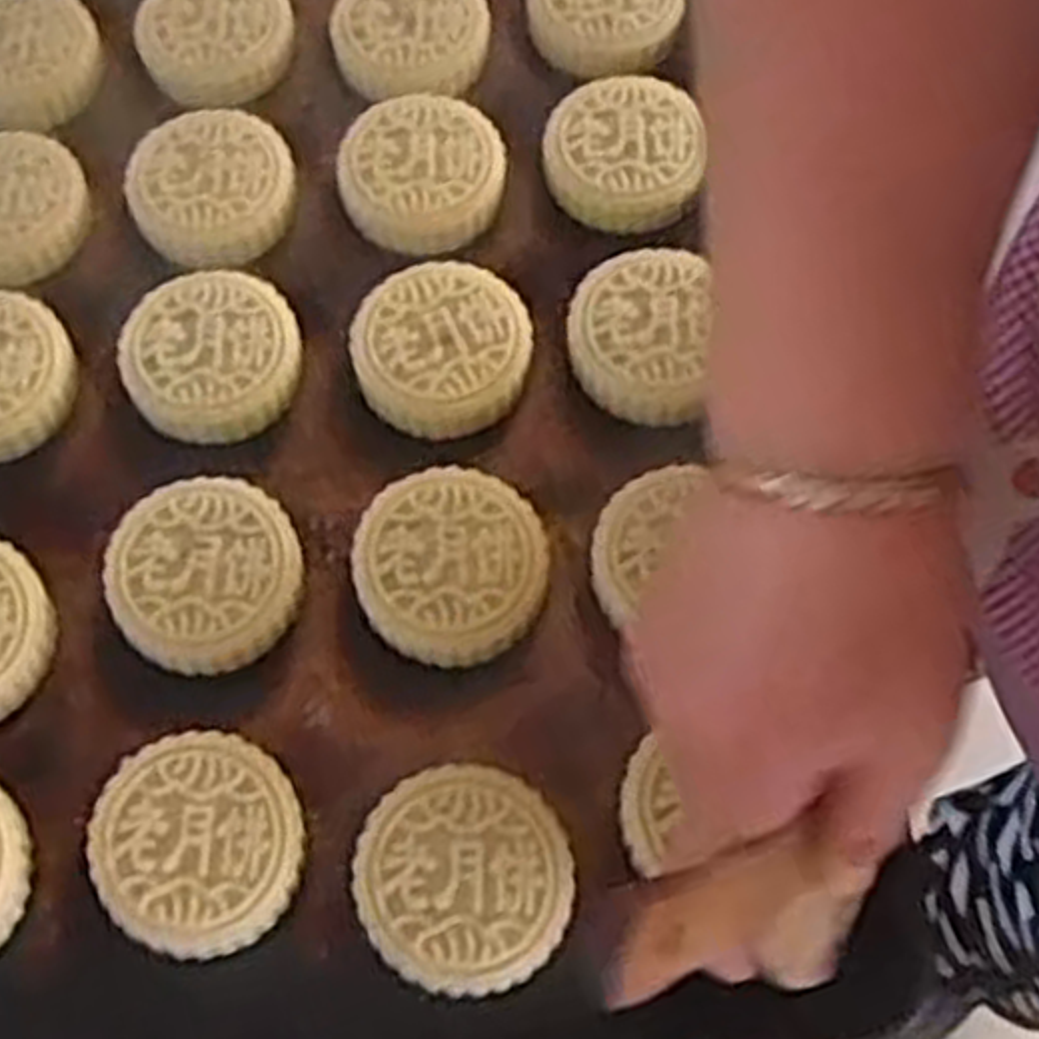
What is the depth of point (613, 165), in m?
0.618
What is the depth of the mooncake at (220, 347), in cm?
59.1
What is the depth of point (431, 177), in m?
0.622
